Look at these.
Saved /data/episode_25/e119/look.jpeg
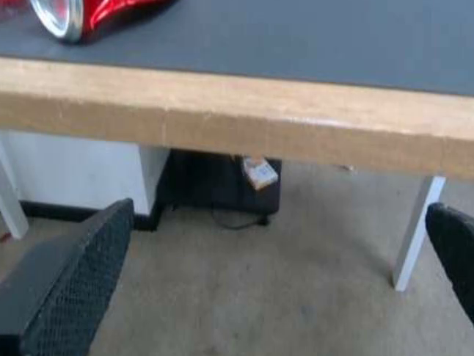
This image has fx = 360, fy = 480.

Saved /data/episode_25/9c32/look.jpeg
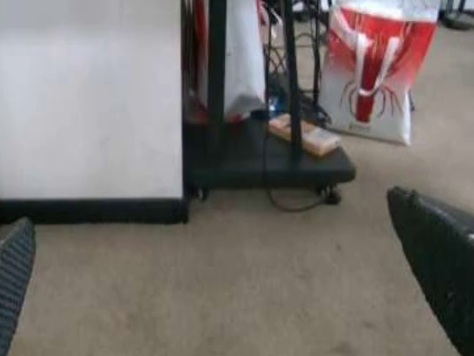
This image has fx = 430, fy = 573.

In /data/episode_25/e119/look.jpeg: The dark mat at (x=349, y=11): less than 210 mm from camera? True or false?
False
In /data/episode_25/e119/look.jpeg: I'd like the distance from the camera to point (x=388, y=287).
1028 mm
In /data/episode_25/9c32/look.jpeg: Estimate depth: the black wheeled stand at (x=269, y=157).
1073 mm
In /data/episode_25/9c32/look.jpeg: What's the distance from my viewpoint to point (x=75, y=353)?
657 mm
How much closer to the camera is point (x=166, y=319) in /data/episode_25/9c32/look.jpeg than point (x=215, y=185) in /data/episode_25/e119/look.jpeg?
478 mm
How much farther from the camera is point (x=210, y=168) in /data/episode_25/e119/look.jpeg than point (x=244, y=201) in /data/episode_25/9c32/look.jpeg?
212 mm
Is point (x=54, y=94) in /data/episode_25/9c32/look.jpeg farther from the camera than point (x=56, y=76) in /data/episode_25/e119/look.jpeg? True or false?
True
